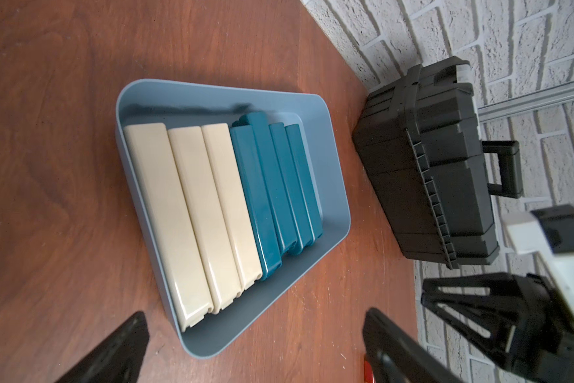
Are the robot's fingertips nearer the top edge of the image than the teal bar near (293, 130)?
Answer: No.
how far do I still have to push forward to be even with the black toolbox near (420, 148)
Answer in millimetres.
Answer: 313 mm.
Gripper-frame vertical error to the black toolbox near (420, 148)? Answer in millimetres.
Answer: Down: 29 mm.
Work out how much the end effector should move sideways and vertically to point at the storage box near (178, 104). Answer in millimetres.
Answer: Left: 71 mm, then up: 61 mm.
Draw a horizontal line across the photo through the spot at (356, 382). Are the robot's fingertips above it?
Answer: Yes.
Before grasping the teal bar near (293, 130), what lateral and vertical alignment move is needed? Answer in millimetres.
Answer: Right: 39 mm, then up: 27 mm.
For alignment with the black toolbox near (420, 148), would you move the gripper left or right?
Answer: Right.
